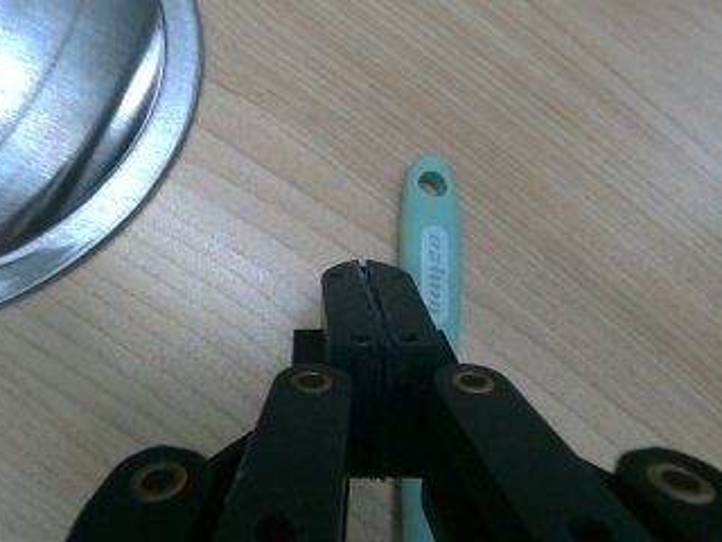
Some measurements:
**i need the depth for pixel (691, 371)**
Close to 136 millimetres.

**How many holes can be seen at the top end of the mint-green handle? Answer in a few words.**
One hole

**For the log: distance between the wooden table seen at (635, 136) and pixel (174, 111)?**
I'd say 133 millimetres.

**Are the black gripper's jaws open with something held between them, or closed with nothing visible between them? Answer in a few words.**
Closed, nothing visible between them

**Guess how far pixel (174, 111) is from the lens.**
123 millimetres or so.

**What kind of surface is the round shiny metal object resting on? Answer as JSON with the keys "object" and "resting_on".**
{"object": "round shiny metal object", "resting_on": "light wood-grain surface"}

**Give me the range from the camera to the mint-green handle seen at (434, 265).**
The depth is 123 millimetres.

